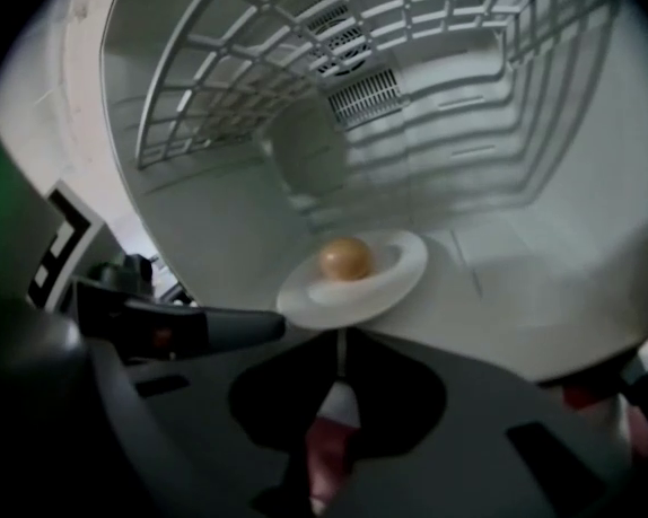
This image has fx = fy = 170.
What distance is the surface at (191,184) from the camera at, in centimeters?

Somewhere near 15.8 cm.

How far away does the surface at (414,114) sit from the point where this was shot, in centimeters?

It's about 14.3 cm away.

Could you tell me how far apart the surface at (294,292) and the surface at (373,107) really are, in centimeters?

Looks like 23.4 cm.

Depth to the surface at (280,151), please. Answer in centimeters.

I'd say 24.2 cm.

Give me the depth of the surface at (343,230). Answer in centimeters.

That's 27.5 cm.

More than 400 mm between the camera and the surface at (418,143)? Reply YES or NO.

NO

